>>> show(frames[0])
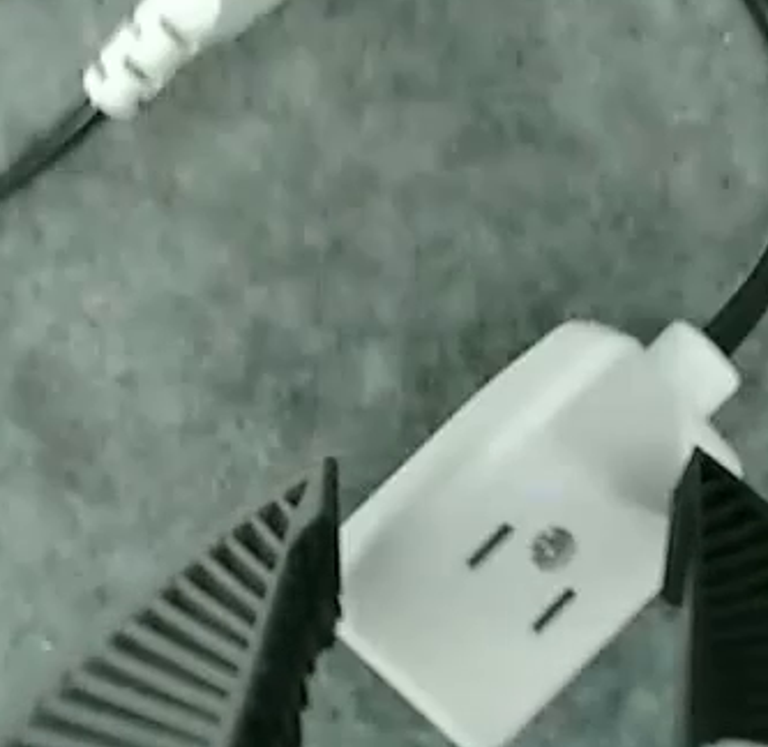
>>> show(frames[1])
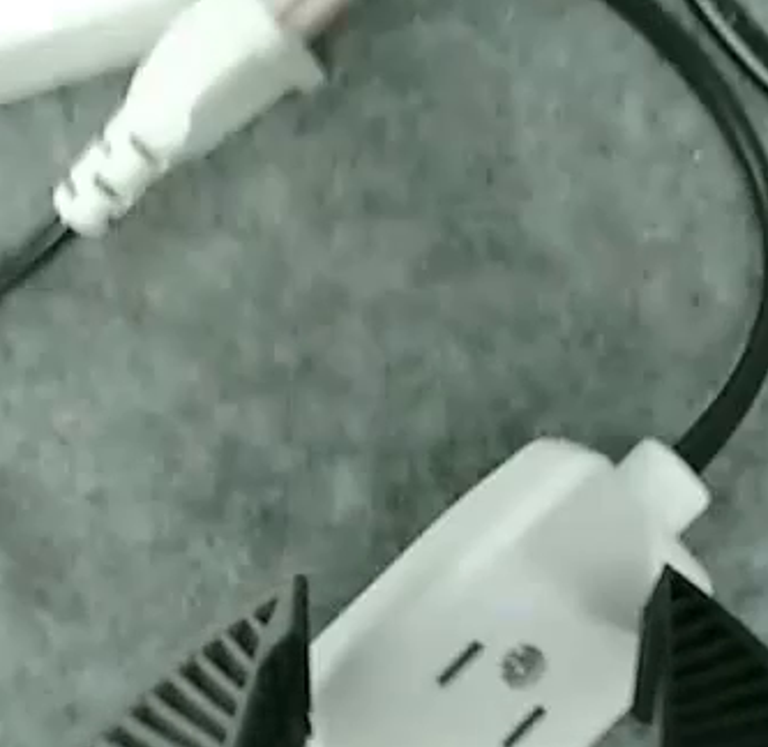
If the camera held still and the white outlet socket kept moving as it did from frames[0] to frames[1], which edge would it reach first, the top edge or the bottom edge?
the bottom edge

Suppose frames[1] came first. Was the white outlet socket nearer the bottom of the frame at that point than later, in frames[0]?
yes

